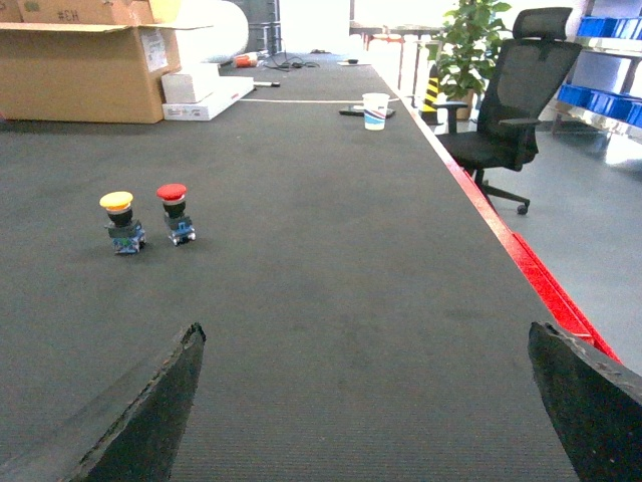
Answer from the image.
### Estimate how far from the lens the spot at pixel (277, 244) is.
22.8 inches.

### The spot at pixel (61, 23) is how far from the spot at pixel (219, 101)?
16.9 inches.

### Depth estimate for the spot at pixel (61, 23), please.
41.4 inches.

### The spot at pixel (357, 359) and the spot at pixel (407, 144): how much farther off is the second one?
24.6 inches.

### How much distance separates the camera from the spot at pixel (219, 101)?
49.2 inches.

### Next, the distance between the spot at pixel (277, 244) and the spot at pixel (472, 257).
10.8 inches.

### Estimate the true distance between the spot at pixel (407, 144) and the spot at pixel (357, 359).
29.4 inches.

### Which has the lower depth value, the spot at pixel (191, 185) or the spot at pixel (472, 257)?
The spot at pixel (472, 257).

